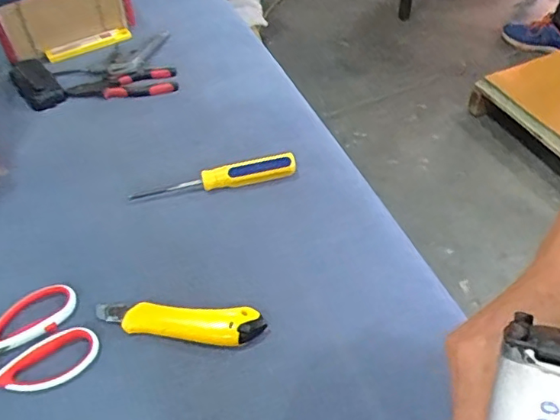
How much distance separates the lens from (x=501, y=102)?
1.82 metres

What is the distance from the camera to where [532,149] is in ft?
5.86

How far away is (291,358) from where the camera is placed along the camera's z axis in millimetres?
515

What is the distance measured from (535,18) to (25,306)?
2.23 metres

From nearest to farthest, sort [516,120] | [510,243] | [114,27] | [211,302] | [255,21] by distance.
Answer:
[211,302], [114,27], [510,243], [516,120], [255,21]

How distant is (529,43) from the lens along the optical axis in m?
2.05

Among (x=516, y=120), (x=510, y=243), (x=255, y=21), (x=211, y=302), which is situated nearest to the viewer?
(x=211, y=302)

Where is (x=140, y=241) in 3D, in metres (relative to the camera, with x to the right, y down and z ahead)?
(-0.158, 0.036, 0.619)

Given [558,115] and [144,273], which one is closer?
[144,273]

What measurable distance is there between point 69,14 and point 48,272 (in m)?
0.45

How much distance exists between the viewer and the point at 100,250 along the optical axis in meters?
0.61

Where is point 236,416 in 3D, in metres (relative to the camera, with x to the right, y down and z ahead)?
(-0.039, 0.182, 0.481)

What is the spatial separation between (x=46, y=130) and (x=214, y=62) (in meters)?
0.28

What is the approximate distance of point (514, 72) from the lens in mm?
1828

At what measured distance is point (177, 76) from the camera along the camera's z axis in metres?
0.83

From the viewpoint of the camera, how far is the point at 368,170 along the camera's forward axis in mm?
1771

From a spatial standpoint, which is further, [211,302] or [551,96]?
[551,96]

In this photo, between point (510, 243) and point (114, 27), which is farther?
point (510, 243)

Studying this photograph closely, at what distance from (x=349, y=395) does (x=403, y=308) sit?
0.360ft

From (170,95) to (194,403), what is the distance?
47.0 centimetres

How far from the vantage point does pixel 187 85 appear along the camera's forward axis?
81.5 centimetres

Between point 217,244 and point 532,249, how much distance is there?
1189mm

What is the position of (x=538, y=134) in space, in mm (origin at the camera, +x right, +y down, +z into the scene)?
(824, -242, 1745)
